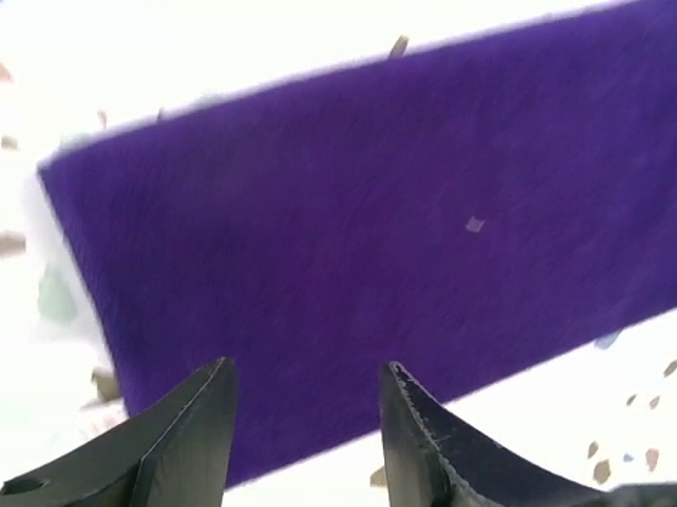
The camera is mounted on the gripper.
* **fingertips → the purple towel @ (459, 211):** 12 centimetres
